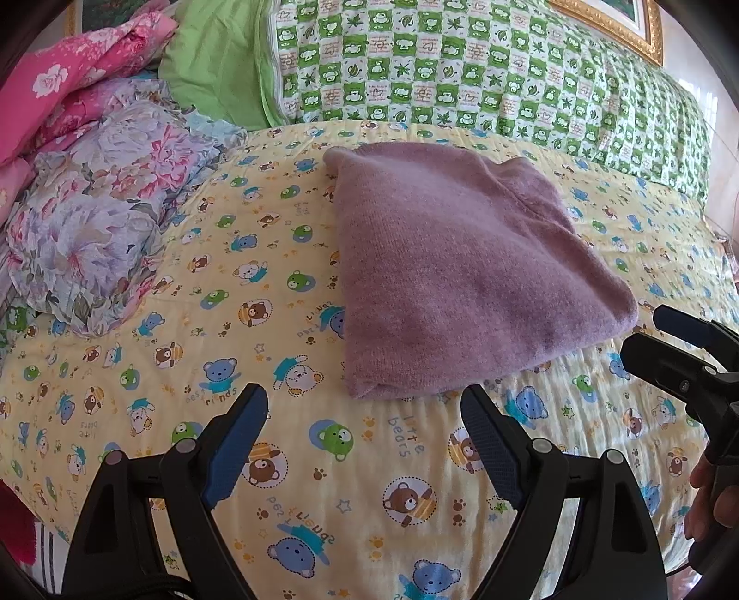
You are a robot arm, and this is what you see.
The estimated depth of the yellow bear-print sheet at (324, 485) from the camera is 14.7 centimeters.
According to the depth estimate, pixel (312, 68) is 35.5 centimeters from the camera.
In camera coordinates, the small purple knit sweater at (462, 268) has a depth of 17.2 centimeters.
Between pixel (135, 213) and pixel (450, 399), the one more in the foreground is pixel (450, 399).
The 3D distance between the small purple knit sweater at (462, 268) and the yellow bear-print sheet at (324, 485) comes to 15.9 centimeters.
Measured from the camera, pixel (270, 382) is 19.7 centimeters away.
